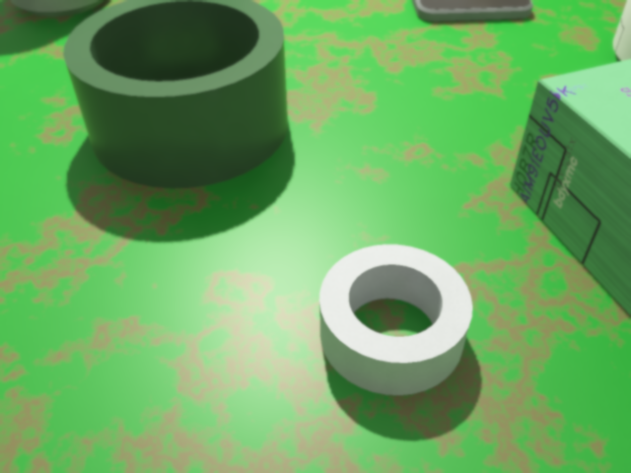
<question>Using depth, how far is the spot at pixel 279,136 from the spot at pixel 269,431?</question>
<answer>15.1 cm</answer>
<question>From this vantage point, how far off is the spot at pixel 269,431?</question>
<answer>20.2 cm</answer>
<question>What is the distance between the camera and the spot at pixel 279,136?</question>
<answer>30.5 cm</answer>
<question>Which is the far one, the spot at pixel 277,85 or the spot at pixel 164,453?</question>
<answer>the spot at pixel 277,85</answer>
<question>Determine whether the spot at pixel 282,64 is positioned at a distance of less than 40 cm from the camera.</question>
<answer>yep</answer>
